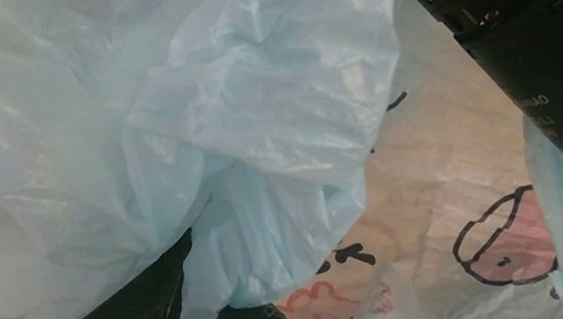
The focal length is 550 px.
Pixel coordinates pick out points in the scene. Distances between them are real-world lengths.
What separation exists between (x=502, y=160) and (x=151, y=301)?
254mm

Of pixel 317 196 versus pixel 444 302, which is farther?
pixel 444 302

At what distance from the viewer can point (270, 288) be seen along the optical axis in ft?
0.324

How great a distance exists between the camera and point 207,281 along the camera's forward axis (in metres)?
0.104

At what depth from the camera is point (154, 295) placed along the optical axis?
3.73 inches

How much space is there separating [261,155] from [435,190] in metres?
0.218

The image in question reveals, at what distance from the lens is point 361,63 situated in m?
0.100

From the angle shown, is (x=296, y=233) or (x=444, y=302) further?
(x=444, y=302)

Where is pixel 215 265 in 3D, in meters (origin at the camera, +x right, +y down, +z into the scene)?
(-0.013, 0.021, 0.109)

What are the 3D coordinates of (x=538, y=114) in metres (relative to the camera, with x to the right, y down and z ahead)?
(0.063, -0.011, 0.141)

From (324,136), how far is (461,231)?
0.766 ft

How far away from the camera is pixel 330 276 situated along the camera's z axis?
0.302 metres

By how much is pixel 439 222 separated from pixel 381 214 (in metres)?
0.034

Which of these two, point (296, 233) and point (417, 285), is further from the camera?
point (417, 285)

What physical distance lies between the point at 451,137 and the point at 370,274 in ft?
0.282

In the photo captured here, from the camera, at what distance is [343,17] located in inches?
3.97

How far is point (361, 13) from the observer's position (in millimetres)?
100

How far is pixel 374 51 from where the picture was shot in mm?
100

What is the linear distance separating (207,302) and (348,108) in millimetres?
42

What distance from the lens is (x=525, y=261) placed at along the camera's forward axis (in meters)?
0.322

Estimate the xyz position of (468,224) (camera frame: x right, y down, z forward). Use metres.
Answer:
(0.101, 0.035, 0.310)
